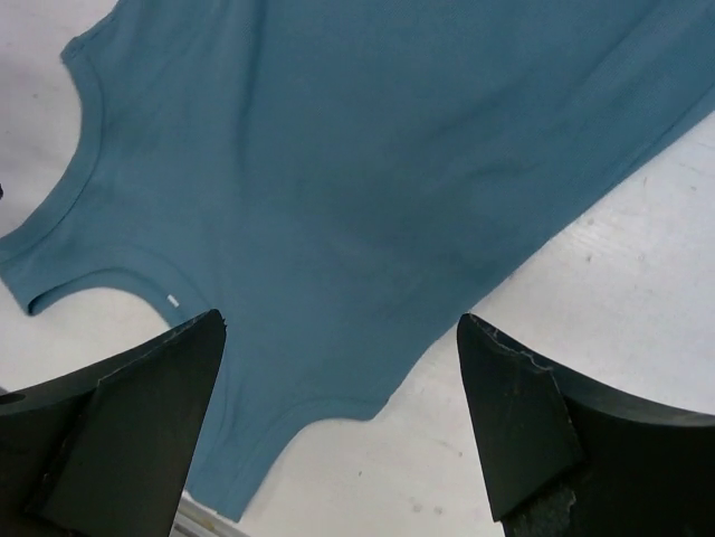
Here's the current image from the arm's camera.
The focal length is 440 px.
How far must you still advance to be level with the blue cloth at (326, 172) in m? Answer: 0.165 m.
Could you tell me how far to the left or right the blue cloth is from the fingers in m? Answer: 0.016 m left.
